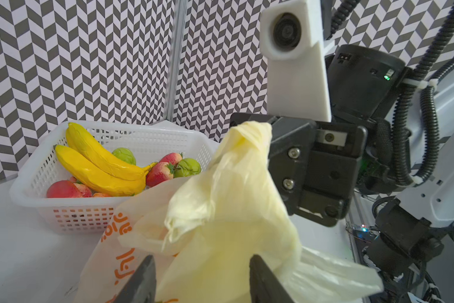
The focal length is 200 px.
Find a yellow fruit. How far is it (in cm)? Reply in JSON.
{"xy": [82, 141], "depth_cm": 39.4}
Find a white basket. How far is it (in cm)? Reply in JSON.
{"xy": [72, 215], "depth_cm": 30.7}
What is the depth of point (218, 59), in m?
0.729
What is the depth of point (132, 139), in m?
0.512
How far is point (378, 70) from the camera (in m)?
0.142
